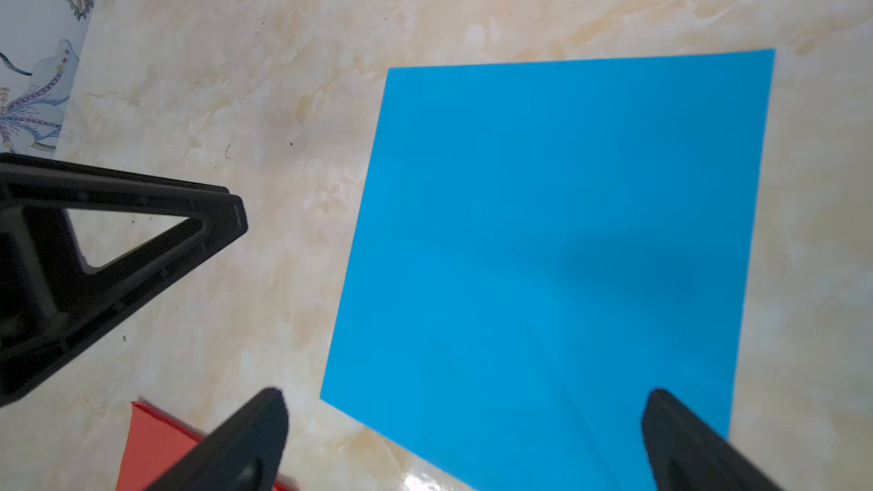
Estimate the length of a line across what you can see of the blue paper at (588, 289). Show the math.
Actual span ≈ 18.8 cm
Edge pixels: (350, 260), (741, 308)
Span in the image = √((741 − 350)² + (308 − 260)²) = 394 px
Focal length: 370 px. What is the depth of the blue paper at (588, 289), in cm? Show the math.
Distance = focal length × actual span ÷ span in the image = 370 × 18.8 ÷ 394 = 17.7 cm
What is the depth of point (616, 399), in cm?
14.6
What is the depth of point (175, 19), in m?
0.38
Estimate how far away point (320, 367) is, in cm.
21.7
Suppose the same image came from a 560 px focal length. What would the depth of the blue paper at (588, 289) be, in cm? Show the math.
Distance = focal length × actual span ÷ span in the image = 560 × 18.8 ÷ 394 = 26.7 cm
